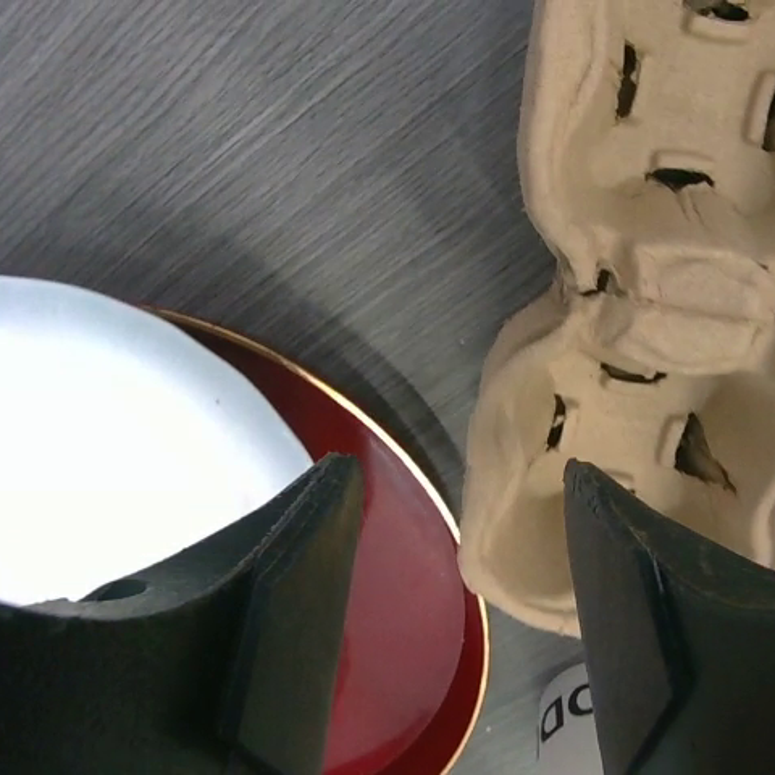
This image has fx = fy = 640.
For alignment with the dark red plate at (414, 657), the direction of travel is left.
For alignment with the white paper plate at (115, 443), the direction of travel is left.
